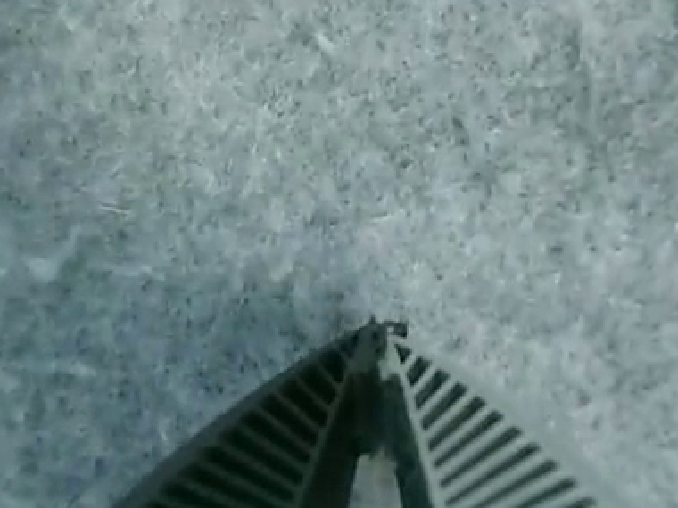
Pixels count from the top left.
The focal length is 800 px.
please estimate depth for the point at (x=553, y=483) around 0.089 m
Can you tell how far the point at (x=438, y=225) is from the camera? around 0.136 m
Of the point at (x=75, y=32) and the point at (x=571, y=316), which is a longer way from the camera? the point at (x=75, y=32)
